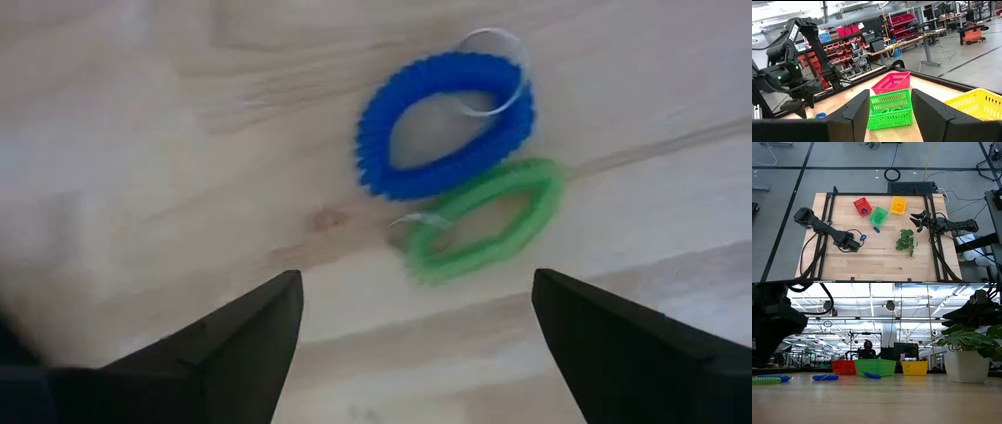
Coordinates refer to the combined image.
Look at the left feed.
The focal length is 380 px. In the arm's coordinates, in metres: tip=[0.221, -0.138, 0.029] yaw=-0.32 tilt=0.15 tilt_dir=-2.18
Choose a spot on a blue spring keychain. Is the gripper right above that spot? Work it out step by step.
Blue spring keychain: at (446, 124)
Going straight down, the gripper lands at: (411, 223)
Error right in the image ≈ 0.010 m
Error up in the image ≈ 0.036 m
Image right, in the arm's axes = (cos(yaw), sin(yaw)) = (cos(-0.32), sin(-0.32)) = (0.949, -0.315)
Image up, in the arm's axes = (-sin(yaw), cos(yaw)) = (0.315, 0.949)
Move = error right * image right + error up * image up = 0.010 * (0.949, -0.315) + 0.036 * (0.315, 0.949) = (0.021, 0.031) m
Target = tip + move = (0.221, -0.138) + (0.021, 0.031) = (0.242, -0.107) m
Distance to move = sqrt(0.021^2 + 0.031^2) = 0.037 m
Lined up (within 0.02 m)? 0.037 >= 0.02, so no
